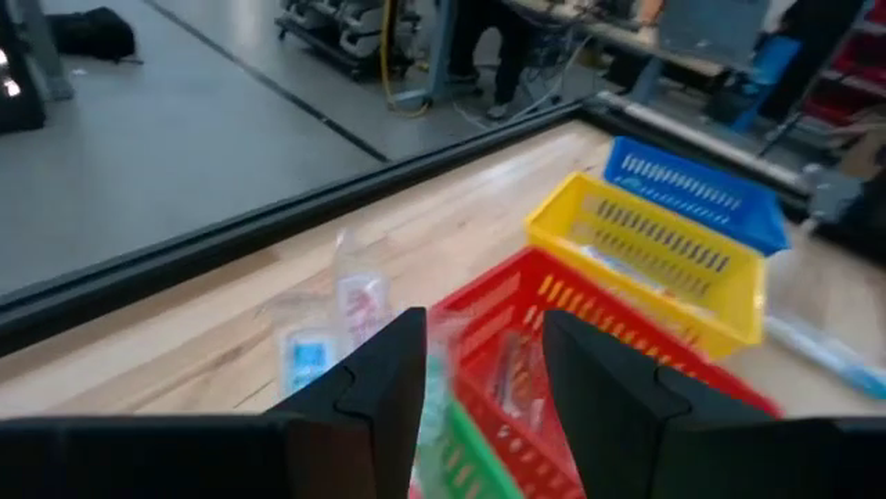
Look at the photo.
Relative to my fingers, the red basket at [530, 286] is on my right.
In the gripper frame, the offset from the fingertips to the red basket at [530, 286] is 0.04m right, 0.06m down and 0.16m forward.
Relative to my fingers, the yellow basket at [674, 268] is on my right.
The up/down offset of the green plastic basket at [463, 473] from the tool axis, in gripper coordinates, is 0.08m down.
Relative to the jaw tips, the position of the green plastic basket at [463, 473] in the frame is lower.
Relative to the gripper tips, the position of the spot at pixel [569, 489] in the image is lower.
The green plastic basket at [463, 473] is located 0.09m from the end effector's fingertips.
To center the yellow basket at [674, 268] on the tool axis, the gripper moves 0.17m right and 0.08m down.
